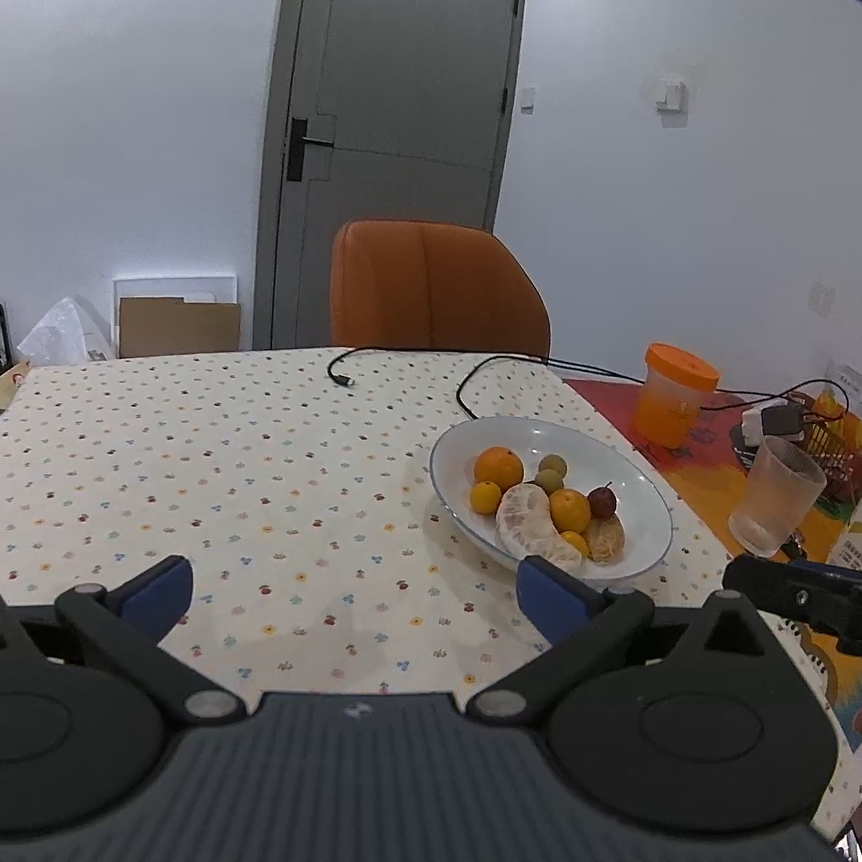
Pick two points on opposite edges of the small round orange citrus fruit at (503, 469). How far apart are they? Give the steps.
Actual size ≈ 4.1 cm
Opposite edges: (476, 459), (523, 477)
Size in pixels = √((523 - 476)² + (477 - 459)²) = 50 px
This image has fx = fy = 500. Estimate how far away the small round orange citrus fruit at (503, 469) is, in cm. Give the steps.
Depth = focal length × actual size / size in pixels = 500 × 4.1 / 50 = 41.0 cm
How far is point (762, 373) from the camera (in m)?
0.729
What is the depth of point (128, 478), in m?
0.369
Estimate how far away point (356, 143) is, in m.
1.468
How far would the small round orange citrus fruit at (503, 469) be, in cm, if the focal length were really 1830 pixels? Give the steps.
Depth = focal length × actual size / size in pixels = 1830 × 4.1 / 50 = 150.1 cm
